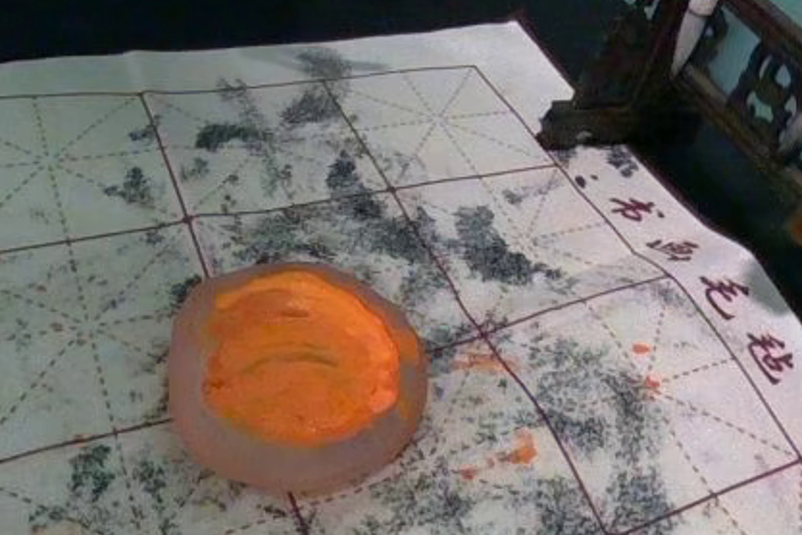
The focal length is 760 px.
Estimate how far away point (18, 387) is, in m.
0.27
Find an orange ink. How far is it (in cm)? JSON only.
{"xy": [302, 364], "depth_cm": 27.8}
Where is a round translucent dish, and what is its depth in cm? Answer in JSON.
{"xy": [260, 331], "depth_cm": 28.4}
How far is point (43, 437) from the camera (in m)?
0.26
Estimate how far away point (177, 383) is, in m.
0.26
